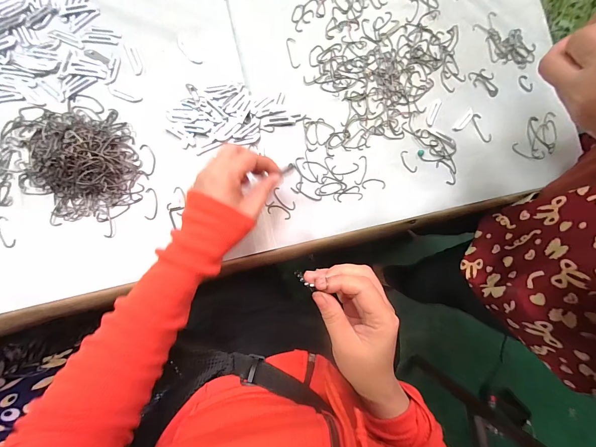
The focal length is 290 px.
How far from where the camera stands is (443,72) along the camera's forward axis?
0.414 meters

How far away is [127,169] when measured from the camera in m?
0.355

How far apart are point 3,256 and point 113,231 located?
0.393 feet

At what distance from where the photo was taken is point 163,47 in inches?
14.82

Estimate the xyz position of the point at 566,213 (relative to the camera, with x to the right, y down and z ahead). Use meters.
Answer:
(0.306, -0.012, 0.333)

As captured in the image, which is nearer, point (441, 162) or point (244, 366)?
point (244, 366)

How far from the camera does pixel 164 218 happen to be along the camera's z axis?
0.360 metres

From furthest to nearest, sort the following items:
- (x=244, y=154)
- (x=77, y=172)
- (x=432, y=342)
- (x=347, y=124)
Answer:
1. (x=432, y=342)
2. (x=347, y=124)
3. (x=77, y=172)
4. (x=244, y=154)

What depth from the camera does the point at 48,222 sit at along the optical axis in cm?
34.3

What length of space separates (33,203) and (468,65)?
596mm

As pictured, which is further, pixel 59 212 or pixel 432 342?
pixel 432 342

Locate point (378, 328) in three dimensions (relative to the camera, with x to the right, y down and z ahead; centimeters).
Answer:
(6.8, 8.9, 24.8)

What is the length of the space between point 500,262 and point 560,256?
0.265 ft

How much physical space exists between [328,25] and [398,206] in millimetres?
265

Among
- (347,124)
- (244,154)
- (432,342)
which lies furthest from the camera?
(432,342)

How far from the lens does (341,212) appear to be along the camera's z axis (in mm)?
384

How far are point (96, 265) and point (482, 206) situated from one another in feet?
1.658

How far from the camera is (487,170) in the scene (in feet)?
1.334

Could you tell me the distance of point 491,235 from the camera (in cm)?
42.9

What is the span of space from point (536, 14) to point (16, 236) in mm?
763

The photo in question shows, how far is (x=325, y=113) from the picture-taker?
39.1cm

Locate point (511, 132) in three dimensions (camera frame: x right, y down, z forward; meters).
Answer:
(0.306, -0.130, 0.418)
